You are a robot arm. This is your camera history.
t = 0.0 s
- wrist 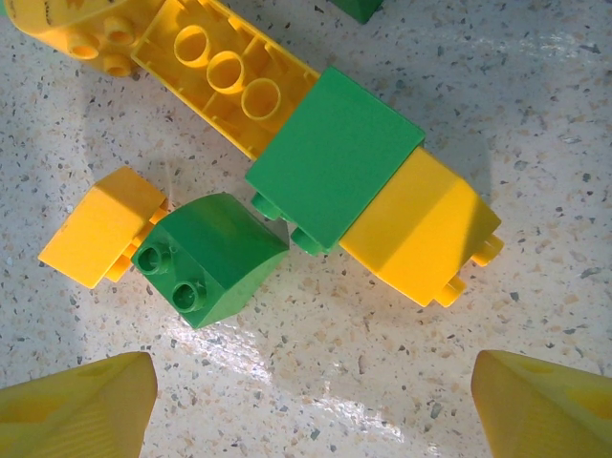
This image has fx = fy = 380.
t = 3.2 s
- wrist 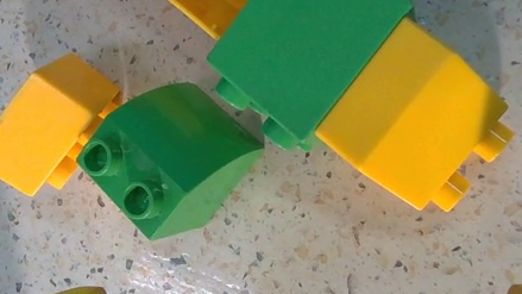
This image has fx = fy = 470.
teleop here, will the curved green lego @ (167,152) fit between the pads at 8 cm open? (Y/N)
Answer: Y
